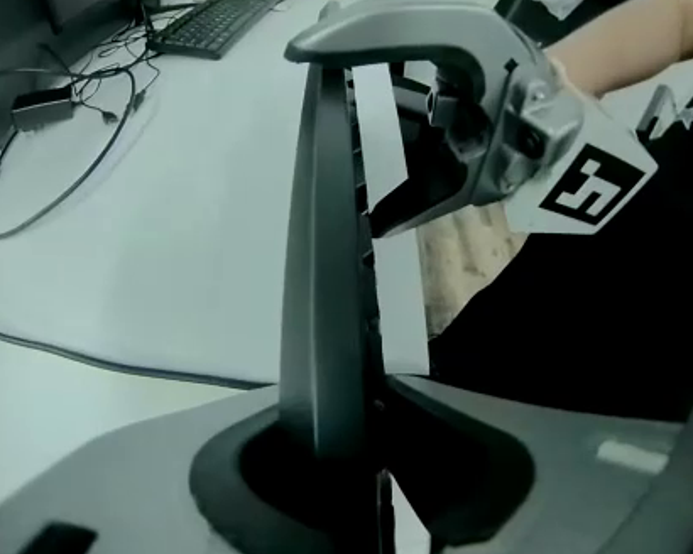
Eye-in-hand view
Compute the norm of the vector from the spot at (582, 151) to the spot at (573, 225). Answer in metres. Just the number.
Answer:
0.058
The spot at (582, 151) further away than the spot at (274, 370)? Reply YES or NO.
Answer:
NO
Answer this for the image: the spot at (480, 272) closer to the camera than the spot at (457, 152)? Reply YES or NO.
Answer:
NO
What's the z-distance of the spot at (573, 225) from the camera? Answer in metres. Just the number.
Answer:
0.131
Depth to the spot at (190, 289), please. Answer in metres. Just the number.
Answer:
0.181
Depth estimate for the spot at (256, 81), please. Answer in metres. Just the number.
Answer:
0.291
